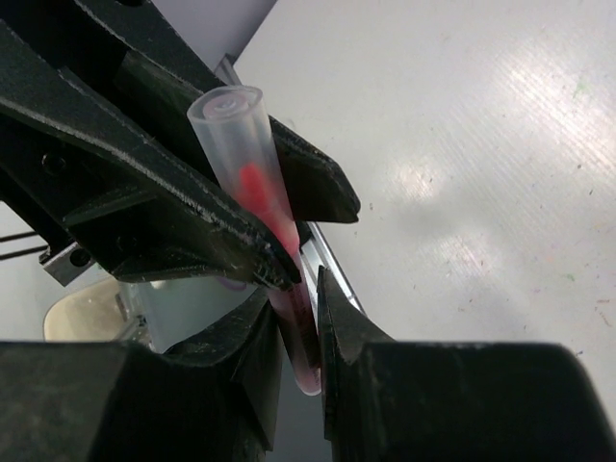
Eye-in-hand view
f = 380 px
| camera range to the spot at (235, 355) | 2.7 in |
| camera range to the pink-red pen near (300, 346) | 4.6 in |
| camera range to the spot at (356, 101) | 20.0 in |
| camera range to the spot at (39, 116) | 3.1 in |
| camera range to the spot at (487, 295) | 15.5 in |
